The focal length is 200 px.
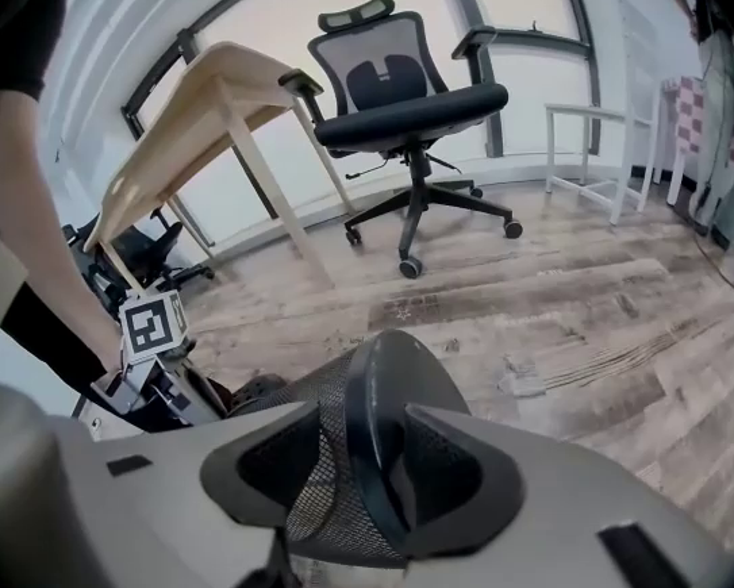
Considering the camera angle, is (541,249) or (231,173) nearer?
(541,249)

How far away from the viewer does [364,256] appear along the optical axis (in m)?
0.795

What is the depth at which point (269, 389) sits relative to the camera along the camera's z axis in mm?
395

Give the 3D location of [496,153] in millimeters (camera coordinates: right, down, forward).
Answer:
(850, -936, 1084)

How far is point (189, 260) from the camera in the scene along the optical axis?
1515 millimetres

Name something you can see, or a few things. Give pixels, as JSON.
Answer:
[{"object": "wooden table", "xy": [214, 104]}, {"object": "desk chair", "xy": [410, 104]}]

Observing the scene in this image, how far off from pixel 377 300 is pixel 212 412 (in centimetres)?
47.1

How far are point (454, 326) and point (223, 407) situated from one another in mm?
473

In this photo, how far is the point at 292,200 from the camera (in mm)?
1488

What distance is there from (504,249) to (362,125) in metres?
0.540

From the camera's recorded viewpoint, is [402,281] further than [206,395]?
Yes

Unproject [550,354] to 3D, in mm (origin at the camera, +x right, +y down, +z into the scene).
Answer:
(372, 117, 322)

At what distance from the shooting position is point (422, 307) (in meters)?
0.519

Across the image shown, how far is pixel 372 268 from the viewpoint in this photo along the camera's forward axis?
28.22 inches

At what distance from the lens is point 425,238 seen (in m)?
0.756

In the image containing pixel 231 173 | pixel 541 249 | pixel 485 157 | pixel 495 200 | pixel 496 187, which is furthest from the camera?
pixel 231 173

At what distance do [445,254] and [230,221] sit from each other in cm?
185.4

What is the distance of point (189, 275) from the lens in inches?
49.96
